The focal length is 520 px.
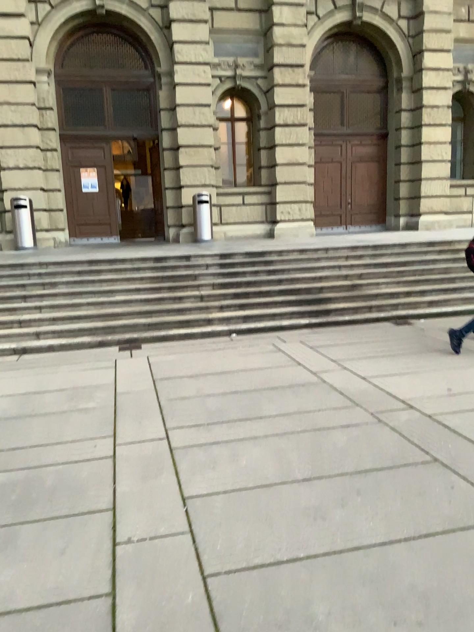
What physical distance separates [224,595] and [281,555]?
366 millimetres

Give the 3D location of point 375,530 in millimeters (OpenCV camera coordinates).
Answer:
(704, 1121, 2650)

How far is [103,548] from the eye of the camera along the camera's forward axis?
2594 millimetres

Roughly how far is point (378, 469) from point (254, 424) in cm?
111

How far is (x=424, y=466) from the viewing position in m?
3.31

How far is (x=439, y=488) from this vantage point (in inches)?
120

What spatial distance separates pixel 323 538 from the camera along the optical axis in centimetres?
261

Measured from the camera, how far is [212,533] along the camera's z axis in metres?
2.68

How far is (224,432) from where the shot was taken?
13.1 feet

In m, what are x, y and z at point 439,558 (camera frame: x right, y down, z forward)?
(0.94, 1.15, 2.43)

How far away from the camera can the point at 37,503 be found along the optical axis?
3.06 metres

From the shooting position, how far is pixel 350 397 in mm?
4645

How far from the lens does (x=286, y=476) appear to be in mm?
3256

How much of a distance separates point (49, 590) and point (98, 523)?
0.52 metres

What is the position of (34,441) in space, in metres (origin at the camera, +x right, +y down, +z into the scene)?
(-1.53, 1.01, 3.97)
